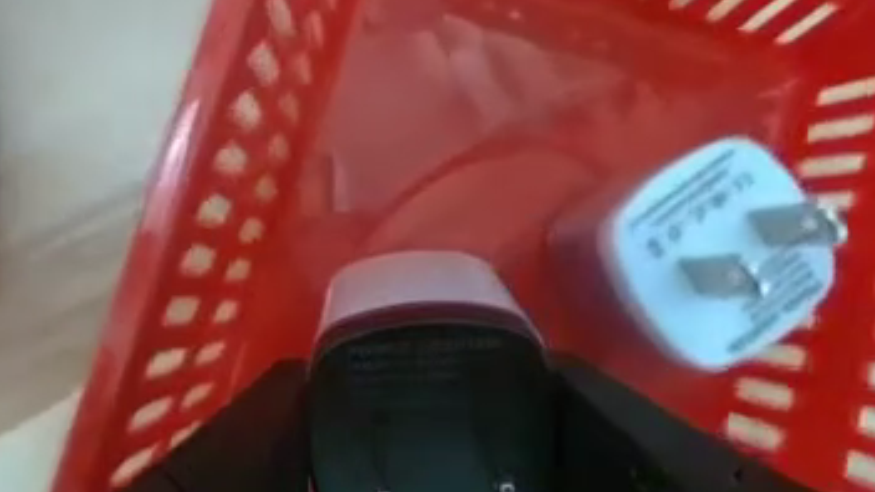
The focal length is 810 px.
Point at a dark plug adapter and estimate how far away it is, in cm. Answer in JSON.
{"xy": [426, 401], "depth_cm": 9.4}
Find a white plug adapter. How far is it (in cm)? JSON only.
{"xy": [699, 252], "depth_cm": 11.6}
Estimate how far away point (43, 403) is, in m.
0.145
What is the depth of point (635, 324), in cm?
12.3
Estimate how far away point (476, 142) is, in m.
0.151
